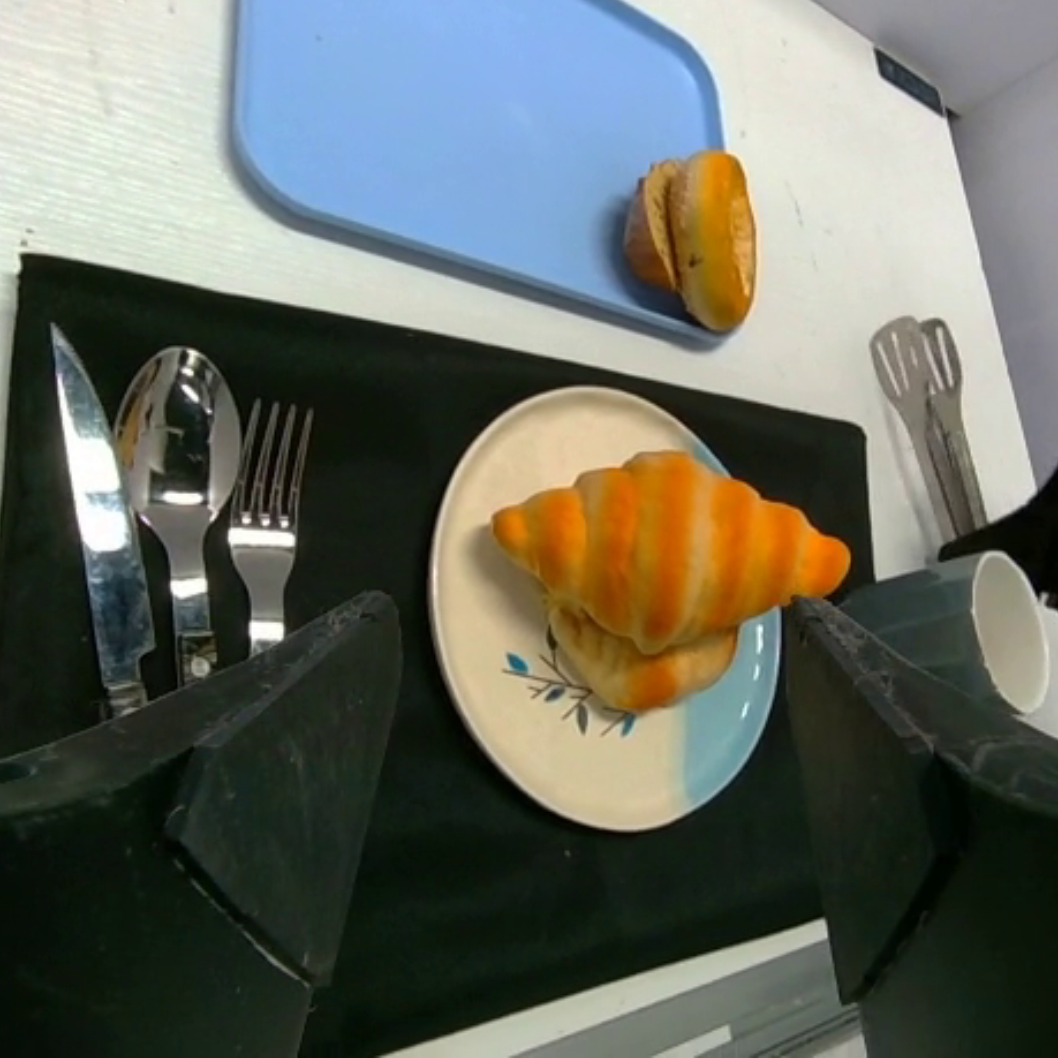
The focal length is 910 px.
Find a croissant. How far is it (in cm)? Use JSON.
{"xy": [667, 549], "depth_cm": 35.5}
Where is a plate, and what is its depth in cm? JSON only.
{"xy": [621, 771], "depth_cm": 41.2}
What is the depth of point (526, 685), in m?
0.390
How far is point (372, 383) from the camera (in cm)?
38.0
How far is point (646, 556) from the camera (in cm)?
35.5
